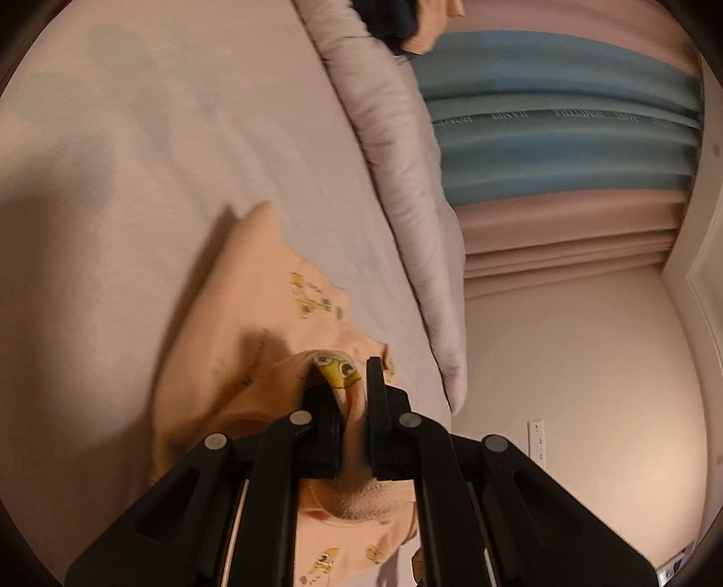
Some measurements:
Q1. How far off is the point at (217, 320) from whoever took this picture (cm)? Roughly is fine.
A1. About 9 cm

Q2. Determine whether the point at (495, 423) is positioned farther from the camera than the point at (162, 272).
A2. Yes

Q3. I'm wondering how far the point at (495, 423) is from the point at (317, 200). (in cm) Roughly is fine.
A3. About 140 cm

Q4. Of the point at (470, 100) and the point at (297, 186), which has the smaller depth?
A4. The point at (297, 186)

